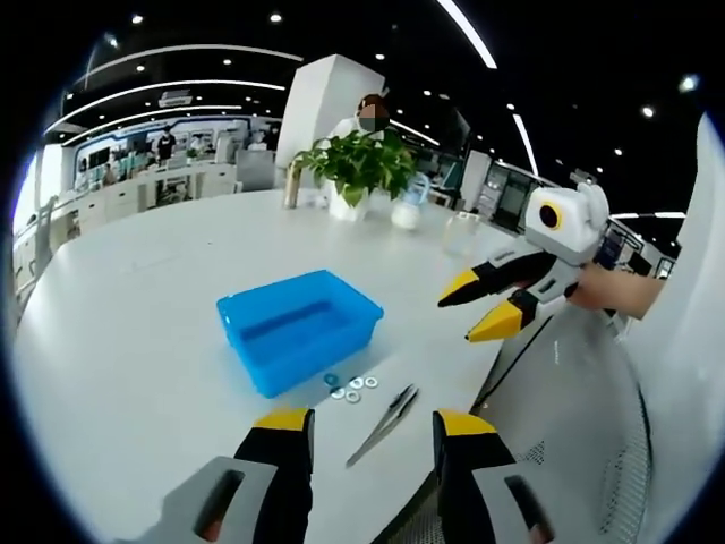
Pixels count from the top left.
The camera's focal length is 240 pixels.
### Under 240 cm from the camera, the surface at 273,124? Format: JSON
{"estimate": false}

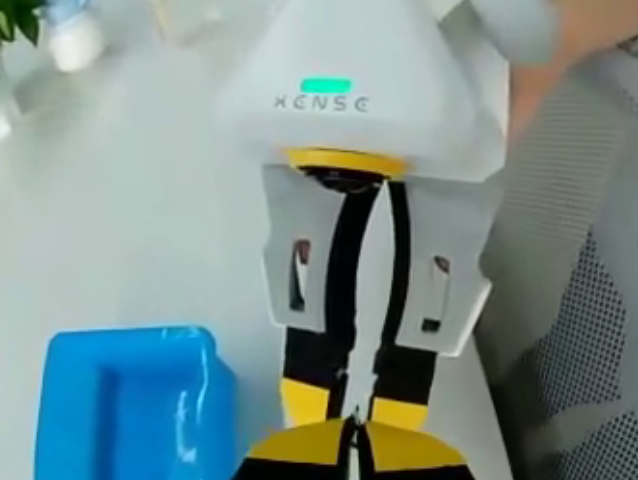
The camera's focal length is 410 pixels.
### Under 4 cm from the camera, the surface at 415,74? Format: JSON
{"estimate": false}

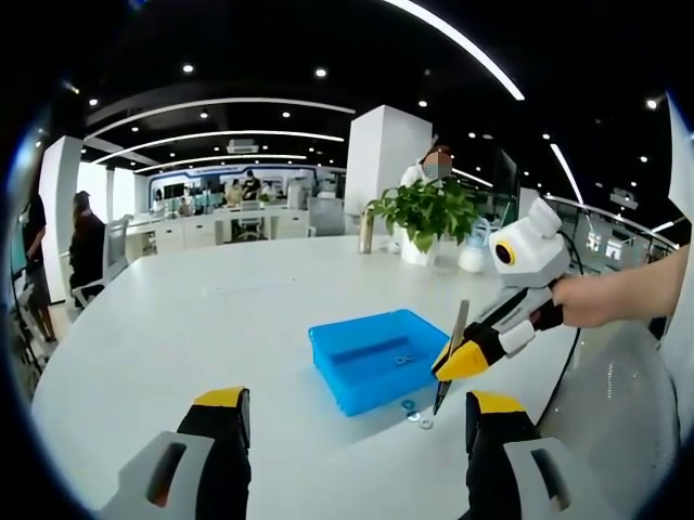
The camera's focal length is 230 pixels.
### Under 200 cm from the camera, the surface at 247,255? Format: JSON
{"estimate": true}

